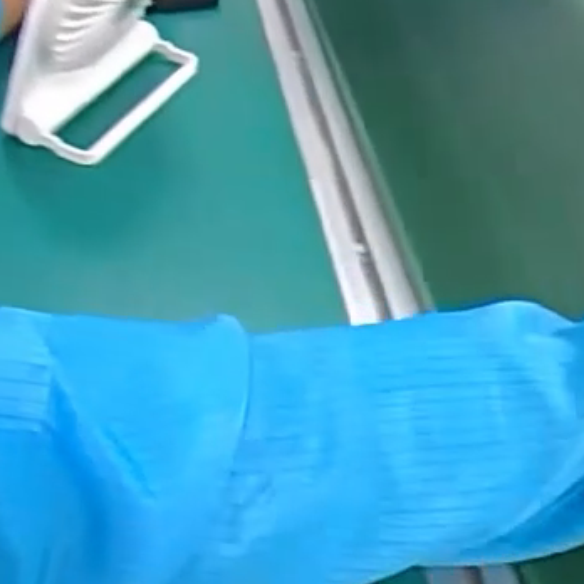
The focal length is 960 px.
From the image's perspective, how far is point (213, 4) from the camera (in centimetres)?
77.5

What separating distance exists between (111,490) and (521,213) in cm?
69.2

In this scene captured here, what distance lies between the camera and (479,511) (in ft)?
1.12

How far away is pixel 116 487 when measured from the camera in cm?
28.7

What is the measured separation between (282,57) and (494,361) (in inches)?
17.85

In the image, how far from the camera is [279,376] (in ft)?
1.12

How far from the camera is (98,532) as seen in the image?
284mm

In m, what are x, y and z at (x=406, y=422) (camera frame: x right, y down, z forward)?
(0.039, 0.044, 0.336)

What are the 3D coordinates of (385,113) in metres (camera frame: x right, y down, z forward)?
(0.085, -0.163, 0.870)

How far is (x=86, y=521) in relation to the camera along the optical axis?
0.28 meters

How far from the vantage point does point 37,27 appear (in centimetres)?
56.4

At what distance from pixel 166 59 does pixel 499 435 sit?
1.487ft

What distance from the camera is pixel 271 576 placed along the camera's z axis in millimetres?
328

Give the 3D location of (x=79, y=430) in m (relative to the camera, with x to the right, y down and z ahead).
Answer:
(-0.063, 0.041, 0.284)

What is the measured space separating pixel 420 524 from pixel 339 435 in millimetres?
43

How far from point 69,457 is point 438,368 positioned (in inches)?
5.41

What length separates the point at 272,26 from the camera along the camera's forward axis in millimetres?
775

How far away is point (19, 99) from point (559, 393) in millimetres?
408
